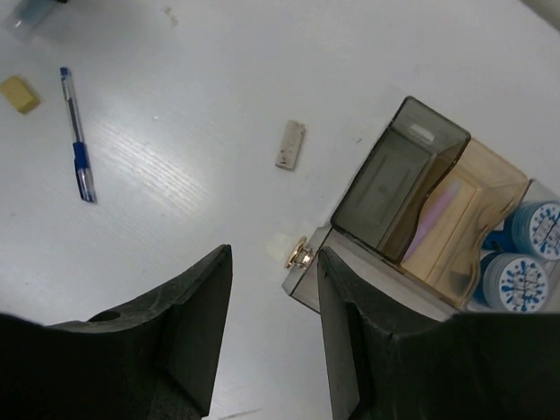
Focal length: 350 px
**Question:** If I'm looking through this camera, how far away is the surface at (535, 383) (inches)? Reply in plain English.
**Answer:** In camera coordinates, the surface at (535, 383) has a depth of 1.2 in.

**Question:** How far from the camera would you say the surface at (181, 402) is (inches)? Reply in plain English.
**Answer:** Measured from the camera, the surface at (181, 402) is 3.3 in away.

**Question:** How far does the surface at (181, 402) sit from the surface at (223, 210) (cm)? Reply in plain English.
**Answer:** The surface at (223, 210) and the surface at (181, 402) sit about 31.4 cm from each other.

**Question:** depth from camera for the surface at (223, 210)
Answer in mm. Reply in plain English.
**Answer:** From where the picture was taken, the surface at (223, 210) is about 392 mm away.

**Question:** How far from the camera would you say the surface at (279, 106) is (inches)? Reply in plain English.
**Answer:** The range from the camera to the surface at (279, 106) is 16.1 in.

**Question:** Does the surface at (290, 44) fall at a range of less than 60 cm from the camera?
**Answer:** Yes.

